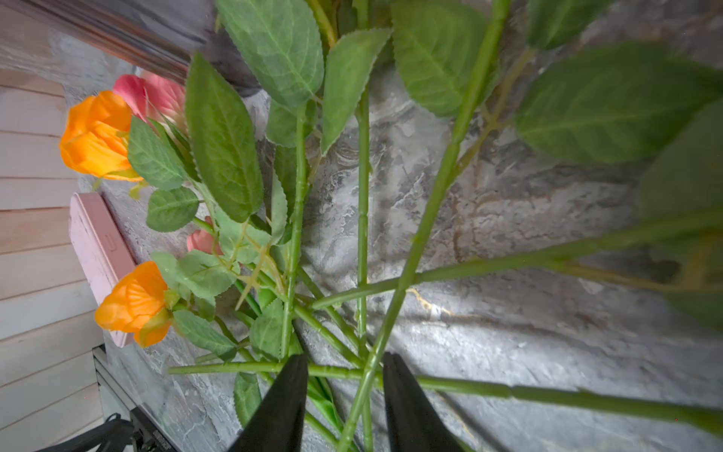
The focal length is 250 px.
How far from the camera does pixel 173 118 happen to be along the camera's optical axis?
0.533ft

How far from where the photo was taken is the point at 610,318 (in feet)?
0.299

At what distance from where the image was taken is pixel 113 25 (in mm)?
114

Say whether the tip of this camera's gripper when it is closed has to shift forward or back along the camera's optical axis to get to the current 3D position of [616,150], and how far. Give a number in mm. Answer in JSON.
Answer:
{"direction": "back", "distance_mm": 19}

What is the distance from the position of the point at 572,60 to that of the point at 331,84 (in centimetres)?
8.2

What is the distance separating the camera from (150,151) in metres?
0.176

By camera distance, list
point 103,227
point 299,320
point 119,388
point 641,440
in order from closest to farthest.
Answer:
point 641,440
point 299,320
point 103,227
point 119,388

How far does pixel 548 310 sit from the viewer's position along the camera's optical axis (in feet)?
0.330

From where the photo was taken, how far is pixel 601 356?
0.094 metres

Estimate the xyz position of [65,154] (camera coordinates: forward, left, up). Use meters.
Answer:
(0.181, 0.203, 0.045)

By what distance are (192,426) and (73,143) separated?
0.306 m

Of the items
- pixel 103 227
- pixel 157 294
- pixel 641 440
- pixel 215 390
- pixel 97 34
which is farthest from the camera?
pixel 103 227

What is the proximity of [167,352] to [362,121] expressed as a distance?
1.167 ft

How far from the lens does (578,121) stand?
79 millimetres

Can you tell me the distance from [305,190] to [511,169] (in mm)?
90

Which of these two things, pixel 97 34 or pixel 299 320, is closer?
pixel 97 34

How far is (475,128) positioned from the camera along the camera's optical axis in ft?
0.345

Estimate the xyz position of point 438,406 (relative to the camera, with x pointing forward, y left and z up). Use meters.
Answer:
(0.131, -0.048, -0.089)

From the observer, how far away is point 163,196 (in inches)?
7.50

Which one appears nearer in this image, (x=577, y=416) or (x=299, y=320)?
(x=577, y=416)

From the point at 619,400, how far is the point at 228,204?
166mm

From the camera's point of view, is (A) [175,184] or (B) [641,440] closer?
(B) [641,440]

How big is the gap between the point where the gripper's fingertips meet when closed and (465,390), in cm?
6.6

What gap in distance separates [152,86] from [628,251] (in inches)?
9.77

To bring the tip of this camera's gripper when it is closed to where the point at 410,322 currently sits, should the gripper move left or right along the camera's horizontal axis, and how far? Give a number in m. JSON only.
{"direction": "right", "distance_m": 0.033}

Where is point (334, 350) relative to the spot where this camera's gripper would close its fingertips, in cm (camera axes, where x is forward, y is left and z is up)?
(6.9, 0.9, -2.7)

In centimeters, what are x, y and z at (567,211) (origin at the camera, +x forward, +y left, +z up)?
(9.3, -8.2, 0.4)
